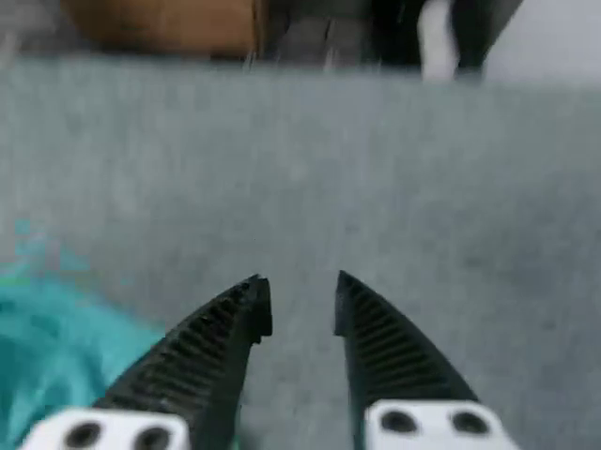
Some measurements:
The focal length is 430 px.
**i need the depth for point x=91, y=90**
The depth is 364 mm.

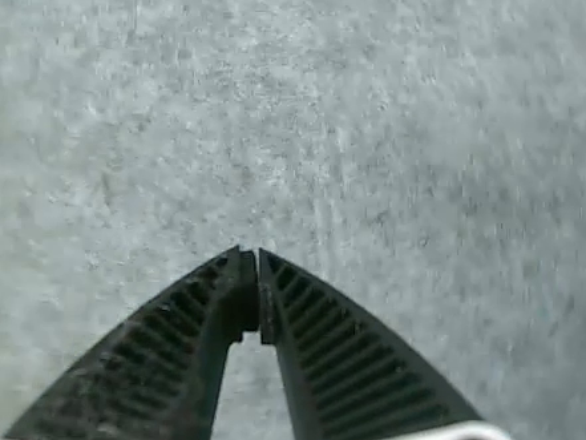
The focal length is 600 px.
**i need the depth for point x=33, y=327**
The depth is 256 mm.

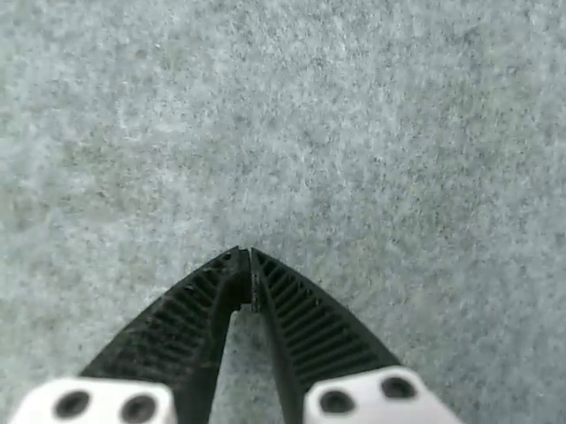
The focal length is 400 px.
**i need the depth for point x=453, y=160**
The depth is 145 mm.

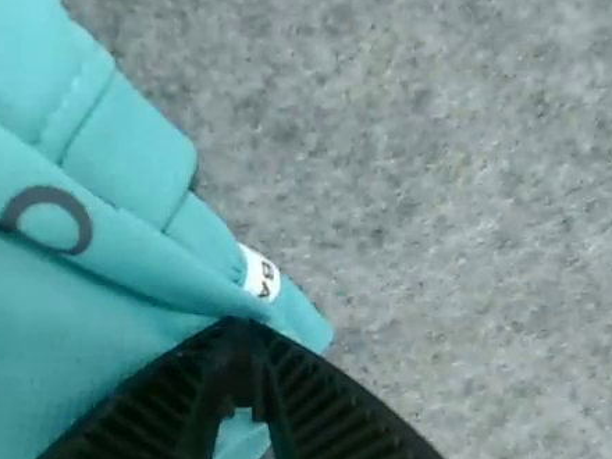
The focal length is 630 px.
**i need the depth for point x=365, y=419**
The depth is 99 mm.

